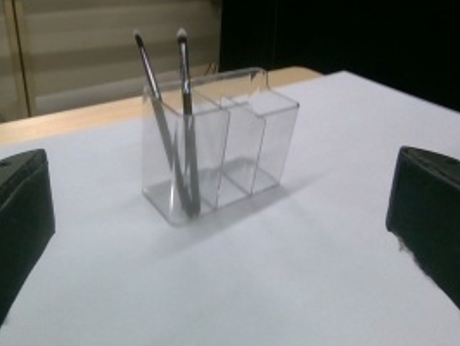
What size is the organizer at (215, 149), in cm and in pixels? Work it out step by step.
Actual size ~ 13.2 cm
Edge pixels: (143, 159), (290, 130)
Size in pixels = sqrt((290 - 143)**2 + (159 - 130)**2) = 150 px
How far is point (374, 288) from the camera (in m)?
0.266
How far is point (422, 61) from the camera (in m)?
1.056
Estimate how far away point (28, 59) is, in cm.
143.5
